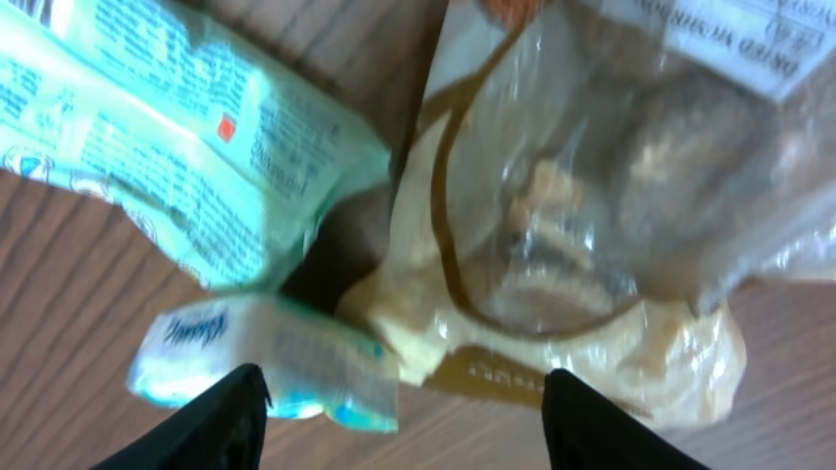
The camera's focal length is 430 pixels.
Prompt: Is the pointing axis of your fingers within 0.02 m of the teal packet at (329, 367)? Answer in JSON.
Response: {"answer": false}

